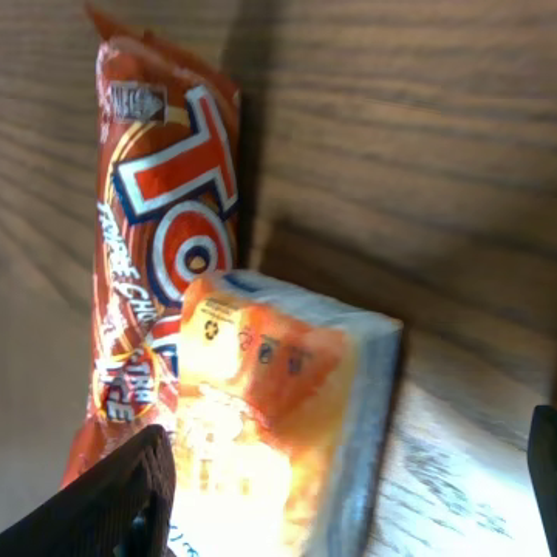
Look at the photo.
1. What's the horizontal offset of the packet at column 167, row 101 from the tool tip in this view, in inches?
left: 1.6
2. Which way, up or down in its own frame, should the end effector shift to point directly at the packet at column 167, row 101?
up
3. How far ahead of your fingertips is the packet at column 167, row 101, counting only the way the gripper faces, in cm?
5.3
